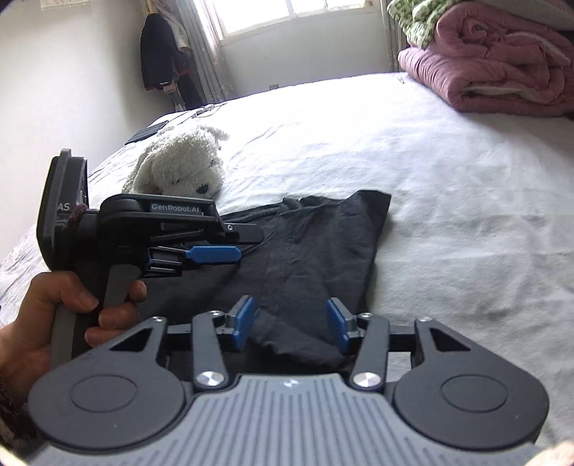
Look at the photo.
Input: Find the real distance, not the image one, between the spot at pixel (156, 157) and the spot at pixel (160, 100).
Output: 2.333 m
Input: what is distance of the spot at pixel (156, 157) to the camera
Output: 0.374 m
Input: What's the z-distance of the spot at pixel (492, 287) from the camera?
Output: 0.175 m
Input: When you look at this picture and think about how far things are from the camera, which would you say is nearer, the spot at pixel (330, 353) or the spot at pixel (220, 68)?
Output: the spot at pixel (330, 353)
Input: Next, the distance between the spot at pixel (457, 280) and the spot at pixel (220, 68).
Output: 2.483 m
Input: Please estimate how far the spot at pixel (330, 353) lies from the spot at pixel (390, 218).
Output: 0.174 m
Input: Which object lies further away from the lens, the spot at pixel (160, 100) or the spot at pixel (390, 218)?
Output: the spot at pixel (160, 100)
